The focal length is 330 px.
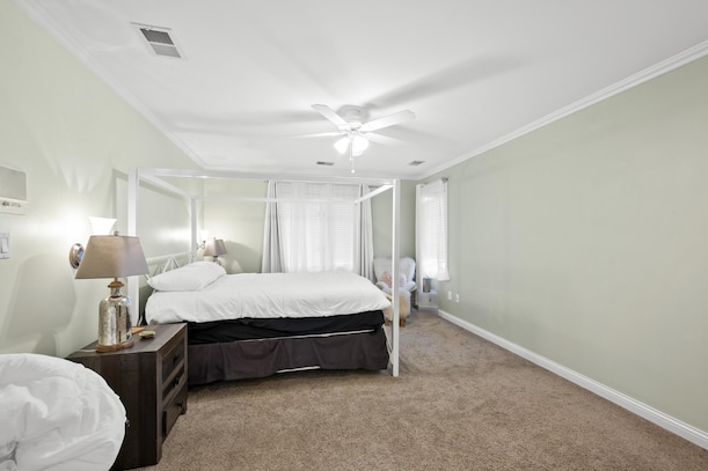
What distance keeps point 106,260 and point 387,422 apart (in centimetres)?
202

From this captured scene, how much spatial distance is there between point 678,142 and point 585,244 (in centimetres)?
95

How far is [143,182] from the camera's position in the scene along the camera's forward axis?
3.02 m

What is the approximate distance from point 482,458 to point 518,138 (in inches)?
121

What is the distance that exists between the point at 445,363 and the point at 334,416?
4.64ft

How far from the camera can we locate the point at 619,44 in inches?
78.1

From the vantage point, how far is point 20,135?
5.47ft

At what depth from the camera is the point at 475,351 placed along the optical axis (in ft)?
11.9

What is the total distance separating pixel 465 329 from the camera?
14.7ft

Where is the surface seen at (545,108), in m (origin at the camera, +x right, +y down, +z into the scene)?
(1.72, -1.14, 2.92)

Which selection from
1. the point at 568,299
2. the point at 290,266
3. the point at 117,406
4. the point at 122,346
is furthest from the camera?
the point at 290,266

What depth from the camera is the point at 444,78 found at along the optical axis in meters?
2.41

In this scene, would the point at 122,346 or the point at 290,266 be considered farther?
the point at 290,266

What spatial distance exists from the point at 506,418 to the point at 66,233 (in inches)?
124

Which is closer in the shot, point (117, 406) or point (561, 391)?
point (117, 406)

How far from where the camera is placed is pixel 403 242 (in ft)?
19.7

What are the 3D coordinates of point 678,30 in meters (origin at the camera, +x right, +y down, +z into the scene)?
(1.86, -1.17, 1.86)

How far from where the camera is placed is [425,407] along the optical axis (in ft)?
7.98

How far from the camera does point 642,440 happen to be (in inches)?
80.4

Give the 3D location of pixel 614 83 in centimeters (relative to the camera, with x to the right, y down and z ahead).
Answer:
(198, -115, 247)

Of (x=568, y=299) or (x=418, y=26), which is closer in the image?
(x=418, y=26)

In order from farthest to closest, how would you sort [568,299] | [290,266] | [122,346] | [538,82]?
[290,266] > [568,299] > [538,82] > [122,346]

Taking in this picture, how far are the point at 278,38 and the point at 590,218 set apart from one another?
109 inches
